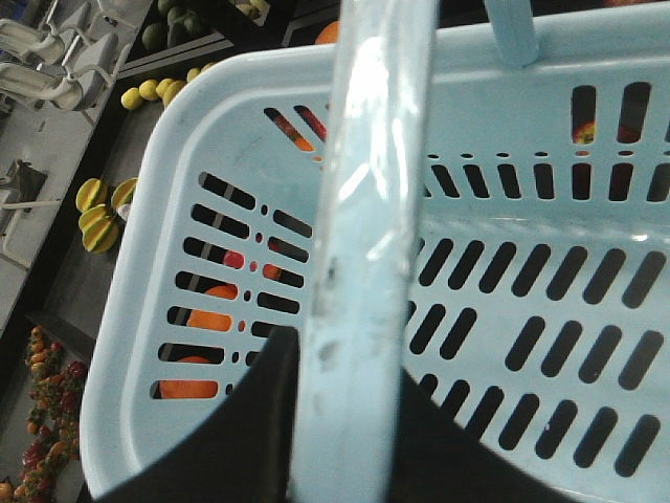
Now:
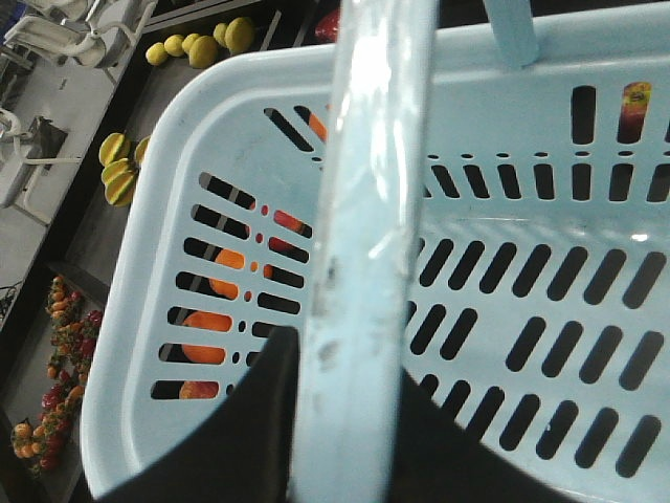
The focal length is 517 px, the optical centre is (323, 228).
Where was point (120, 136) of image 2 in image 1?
[97, 182]
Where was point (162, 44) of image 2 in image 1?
[137, 89]
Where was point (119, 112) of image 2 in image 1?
[97, 155]
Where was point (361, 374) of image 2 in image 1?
moved
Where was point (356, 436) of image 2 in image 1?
moved
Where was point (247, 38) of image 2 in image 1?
hidden
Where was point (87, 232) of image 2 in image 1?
[66, 279]
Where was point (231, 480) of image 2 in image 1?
on the gripper
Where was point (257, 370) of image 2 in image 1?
on the gripper
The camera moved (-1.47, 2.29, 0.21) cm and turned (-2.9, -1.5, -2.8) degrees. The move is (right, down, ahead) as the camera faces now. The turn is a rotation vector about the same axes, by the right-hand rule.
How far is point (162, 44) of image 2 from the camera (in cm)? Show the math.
Same point in image 1: (137, 89)
Lens distortion: small
Corrected for the turn = (137, 89) rotated by (2.9, 1.5, 2.8) degrees = (157, 53)
Parallax in y = 53 - 44 = 9 px, too small to triangulate
Depth by eye: about 144.7 cm
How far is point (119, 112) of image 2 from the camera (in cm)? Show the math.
Same point in image 1: (97, 155)
Lens distortion: small
Corrected for the turn = (97, 155) rotated by (2.9, 1.5, 2.8) degrees = (115, 118)
Parallax in y = 118 - 112 = 6 px, too small to triangulate
Depth by eye: about 150.4 cm
